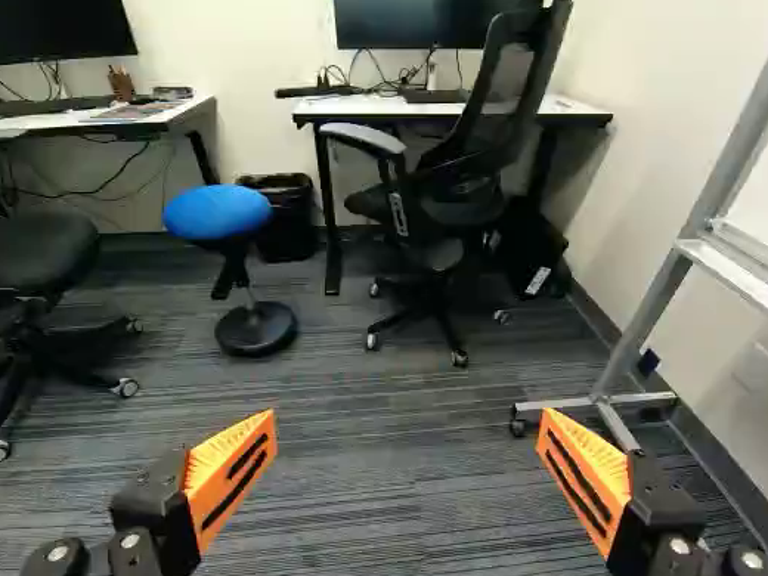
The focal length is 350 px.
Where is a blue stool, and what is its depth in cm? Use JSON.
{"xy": [216, 217], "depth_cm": 103.1}
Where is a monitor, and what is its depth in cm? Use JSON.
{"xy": [387, 8], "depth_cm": 135.1}
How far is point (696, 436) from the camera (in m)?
1.092
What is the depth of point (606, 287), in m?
1.479
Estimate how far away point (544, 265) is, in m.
1.681
